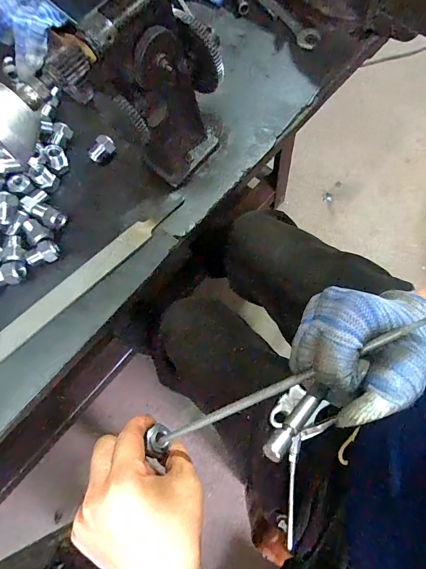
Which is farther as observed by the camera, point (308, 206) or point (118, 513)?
point (308, 206)

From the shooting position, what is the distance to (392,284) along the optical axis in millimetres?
469

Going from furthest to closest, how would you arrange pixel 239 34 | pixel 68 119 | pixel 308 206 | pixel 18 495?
pixel 308 206 → pixel 18 495 → pixel 239 34 → pixel 68 119

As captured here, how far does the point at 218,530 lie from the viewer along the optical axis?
82.0 cm

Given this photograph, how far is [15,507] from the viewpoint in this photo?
0.844 m

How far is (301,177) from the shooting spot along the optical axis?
1061 mm

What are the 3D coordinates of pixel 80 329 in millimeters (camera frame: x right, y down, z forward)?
(-131, 44, 388)

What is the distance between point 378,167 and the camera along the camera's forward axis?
111.6cm

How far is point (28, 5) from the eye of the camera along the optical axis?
0.437m

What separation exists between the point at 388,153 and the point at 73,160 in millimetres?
1076

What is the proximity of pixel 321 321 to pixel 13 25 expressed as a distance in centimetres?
49.2

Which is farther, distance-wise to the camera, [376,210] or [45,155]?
[376,210]

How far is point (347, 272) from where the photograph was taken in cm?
47.1

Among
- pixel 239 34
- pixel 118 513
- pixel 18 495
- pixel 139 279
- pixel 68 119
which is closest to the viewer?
pixel 118 513

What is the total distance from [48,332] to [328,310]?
0.293 m

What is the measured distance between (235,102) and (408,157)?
96.2cm

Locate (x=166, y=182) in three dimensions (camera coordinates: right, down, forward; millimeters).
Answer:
(-51, -119, 418)

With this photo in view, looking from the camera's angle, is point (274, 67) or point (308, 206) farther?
point (308, 206)

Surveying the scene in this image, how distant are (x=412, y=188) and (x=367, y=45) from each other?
0.755m

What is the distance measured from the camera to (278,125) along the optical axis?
1.455 ft

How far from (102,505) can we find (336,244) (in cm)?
94.7

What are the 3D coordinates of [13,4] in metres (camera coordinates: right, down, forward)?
(-0.226, -0.324, 0.433)

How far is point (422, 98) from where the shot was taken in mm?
1197
